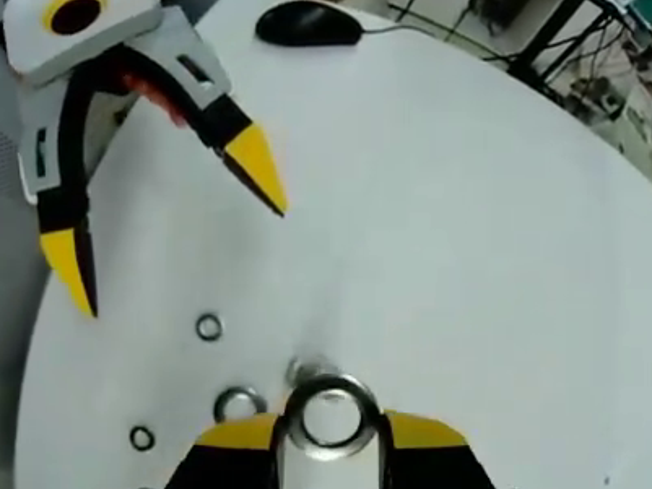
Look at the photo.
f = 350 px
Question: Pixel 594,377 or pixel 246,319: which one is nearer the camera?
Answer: Pixel 246,319

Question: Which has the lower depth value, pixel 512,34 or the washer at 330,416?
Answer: The washer at 330,416

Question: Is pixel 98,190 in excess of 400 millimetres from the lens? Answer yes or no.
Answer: No

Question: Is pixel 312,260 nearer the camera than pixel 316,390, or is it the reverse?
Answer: Pixel 316,390

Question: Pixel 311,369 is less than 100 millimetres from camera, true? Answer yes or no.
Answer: No

